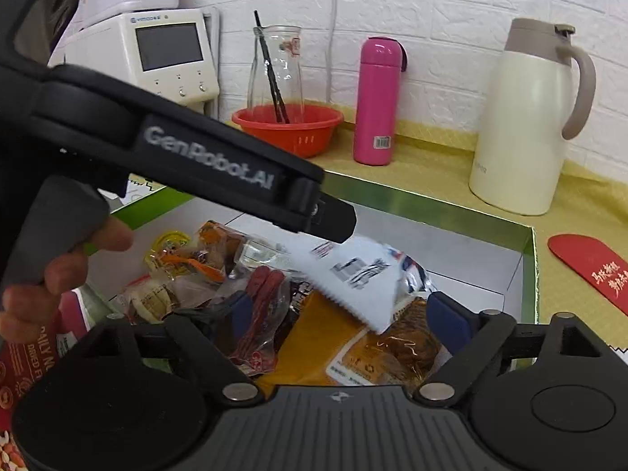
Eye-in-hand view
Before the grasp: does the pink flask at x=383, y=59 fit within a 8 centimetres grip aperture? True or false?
True
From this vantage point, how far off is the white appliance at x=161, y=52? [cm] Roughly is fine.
That's 55 centimetres.
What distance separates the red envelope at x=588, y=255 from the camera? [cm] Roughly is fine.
Somewhere near 31 centimetres.
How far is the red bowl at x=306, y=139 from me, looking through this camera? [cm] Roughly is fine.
Maybe 49 centimetres.
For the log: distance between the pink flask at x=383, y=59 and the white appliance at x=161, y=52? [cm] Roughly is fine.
I get 45 centimetres.
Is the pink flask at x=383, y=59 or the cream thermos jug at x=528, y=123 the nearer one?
the cream thermos jug
